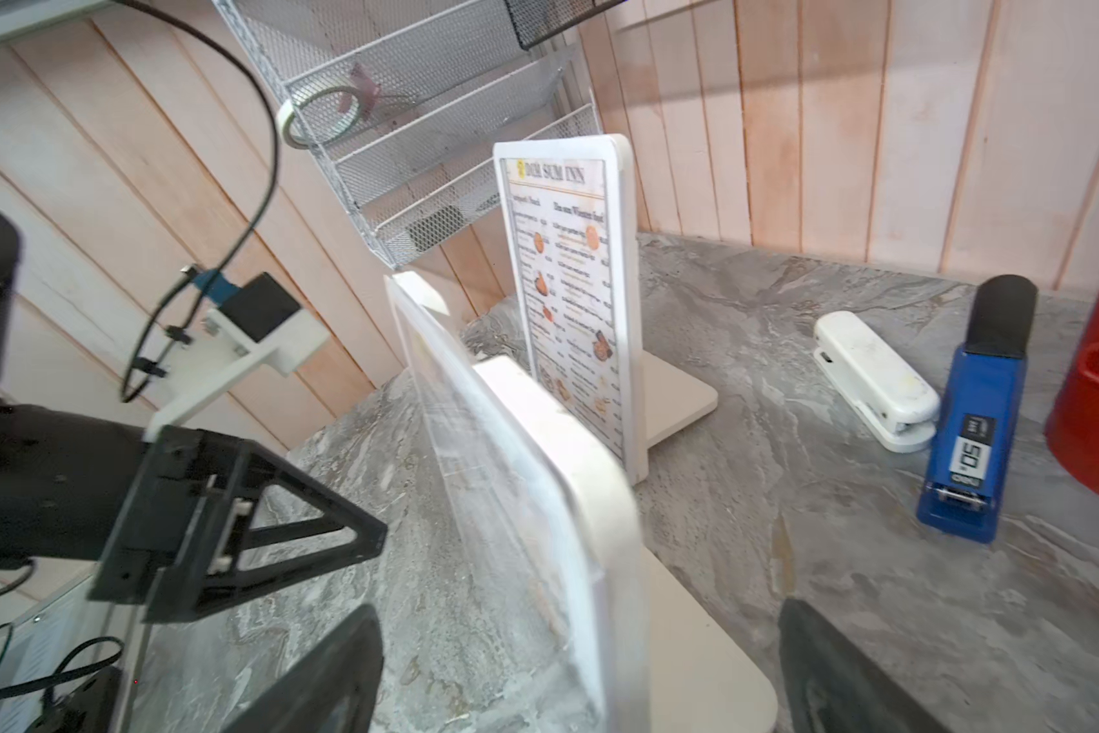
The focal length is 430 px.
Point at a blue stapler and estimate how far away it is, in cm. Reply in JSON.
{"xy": [964, 485], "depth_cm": 21.7}
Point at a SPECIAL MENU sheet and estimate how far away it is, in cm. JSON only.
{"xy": [555, 189], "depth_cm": 27.7}
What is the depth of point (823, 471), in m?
0.28
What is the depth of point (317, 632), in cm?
33.8
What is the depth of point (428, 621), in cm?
31.0
